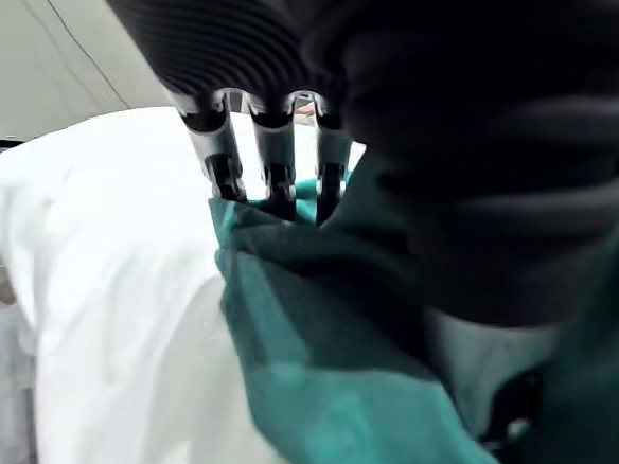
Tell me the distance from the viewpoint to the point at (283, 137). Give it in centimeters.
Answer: Roughly 11.6 cm from the viewpoint.
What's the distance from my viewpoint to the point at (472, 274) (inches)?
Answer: It's about 2.3 in away.
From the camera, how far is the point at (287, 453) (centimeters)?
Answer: It's 7.5 cm away.
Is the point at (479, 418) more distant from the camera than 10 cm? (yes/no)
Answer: No.
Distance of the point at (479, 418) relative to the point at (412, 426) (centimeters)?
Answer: Around 1.6 cm, point to point.
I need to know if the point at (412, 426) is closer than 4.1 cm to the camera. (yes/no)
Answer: No.
